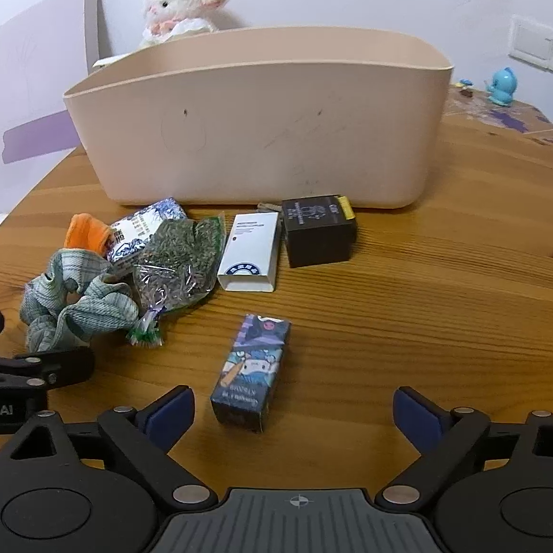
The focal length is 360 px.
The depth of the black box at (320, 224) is 207 millimeters.
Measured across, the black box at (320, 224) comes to 43 millimeters.
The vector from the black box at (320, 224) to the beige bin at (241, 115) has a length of 85 millimeters.
